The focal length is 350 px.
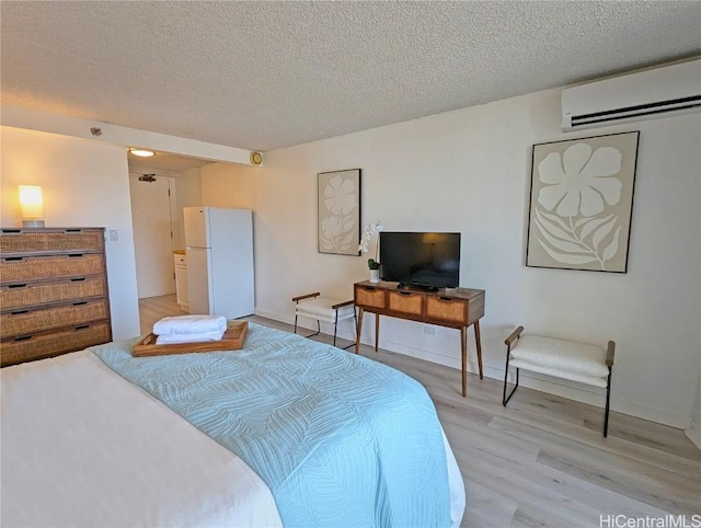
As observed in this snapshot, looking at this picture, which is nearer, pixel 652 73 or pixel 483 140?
pixel 652 73

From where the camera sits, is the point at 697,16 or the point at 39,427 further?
the point at 697,16

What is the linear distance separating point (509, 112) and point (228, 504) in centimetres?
309

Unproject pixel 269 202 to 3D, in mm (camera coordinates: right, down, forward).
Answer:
(-1122, -862, 4809)

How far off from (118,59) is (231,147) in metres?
2.45

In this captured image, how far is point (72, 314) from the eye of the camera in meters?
3.08

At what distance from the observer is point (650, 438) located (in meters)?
2.18

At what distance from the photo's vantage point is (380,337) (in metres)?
3.74

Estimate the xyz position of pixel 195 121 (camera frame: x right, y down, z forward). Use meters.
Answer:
(-1.50, -1.38, 3.34)

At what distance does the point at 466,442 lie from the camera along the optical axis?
216cm

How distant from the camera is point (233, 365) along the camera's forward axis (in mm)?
1583

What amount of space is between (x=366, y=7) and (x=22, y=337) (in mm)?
3539

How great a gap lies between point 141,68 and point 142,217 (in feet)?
14.9

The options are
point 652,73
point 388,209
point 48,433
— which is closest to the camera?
point 48,433

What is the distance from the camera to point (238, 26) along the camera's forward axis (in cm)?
176

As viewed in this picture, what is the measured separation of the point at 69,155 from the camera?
344cm

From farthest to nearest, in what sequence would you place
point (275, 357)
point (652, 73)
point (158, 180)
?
point (158, 180) > point (652, 73) > point (275, 357)

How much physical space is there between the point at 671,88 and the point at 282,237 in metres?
3.96

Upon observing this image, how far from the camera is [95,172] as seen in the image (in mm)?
3611

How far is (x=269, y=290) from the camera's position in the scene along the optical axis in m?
4.96

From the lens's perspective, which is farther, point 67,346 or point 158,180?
point 158,180

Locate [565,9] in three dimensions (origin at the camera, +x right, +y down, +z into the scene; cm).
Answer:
(101, -120, 162)

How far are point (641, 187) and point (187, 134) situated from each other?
13.7ft
